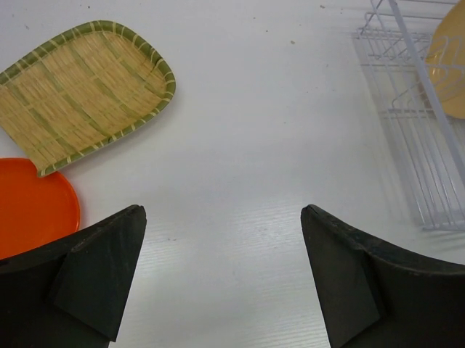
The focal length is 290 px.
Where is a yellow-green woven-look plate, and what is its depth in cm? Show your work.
Position in the image: (96, 83)
Edges: (8, 135), (153, 48)
Apparent size = √((153 - 8)² + (135 - 48)²) = 169 px
Physical size ≈ 20.4 cm
Depth = focal length · physical size / apparent size = 290 · 20.4 / 169 = 35.0 cm
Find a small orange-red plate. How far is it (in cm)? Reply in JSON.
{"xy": [39, 208], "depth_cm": 31.7}
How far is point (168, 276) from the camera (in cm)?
32.8
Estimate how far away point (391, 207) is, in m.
0.420
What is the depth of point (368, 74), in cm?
50.2
